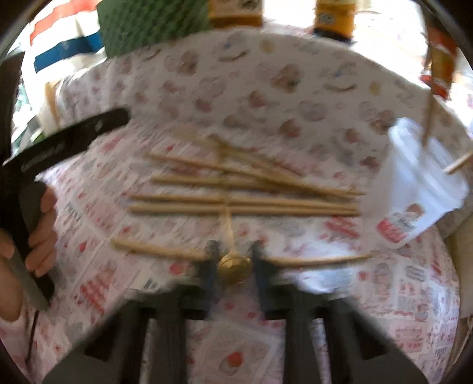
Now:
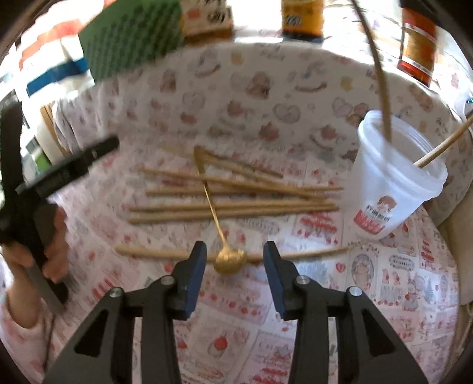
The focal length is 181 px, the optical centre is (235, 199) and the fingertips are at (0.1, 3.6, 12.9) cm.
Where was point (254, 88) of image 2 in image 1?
[281, 80]
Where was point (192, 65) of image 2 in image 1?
[216, 48]
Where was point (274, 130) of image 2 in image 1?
[296, 127]
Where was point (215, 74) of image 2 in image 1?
[240, 61]
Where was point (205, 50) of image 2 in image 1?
[233, 34]
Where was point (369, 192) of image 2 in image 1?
[399, 199]
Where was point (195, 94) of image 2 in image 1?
[215, 79]
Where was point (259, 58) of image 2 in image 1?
[291, 50]
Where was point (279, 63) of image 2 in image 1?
[311, 57]
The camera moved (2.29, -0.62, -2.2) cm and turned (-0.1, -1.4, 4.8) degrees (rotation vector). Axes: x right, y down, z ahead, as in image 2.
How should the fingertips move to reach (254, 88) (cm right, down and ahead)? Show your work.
Match in image 1: (281, 80)
Lens distortion: too large to triangulate
Estimated depth ≈ 19.6 cm
Right of the camera ≈ 2.4 cm
Down from the camera ≈ -14.0 cm
Offset = (right, down, depth) - fingertips = (2.4, -14.0, 19.6) - (0.1, 3.6, 12.9) = (2.3, -17.6, 6.7) cm
If I closed now, would that point be between the fingertips? no
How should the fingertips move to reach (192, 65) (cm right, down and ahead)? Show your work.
Match in image 1: (216, 48)
Lens distortion: too large to triangulate
Estimated depth ≈ 18.8 cm
Right of the camera ≈ -5.7 cm
Down from the camera ≈ -17.8 cm
Offset = (right, down, depth) - fingertips = (-5.7, -17.8, 18.8) - (0.1, 3.6, 12.9) = (-5.8, -21.4, 5.9) cm
If I closed now, would that point be between the fingertips? no
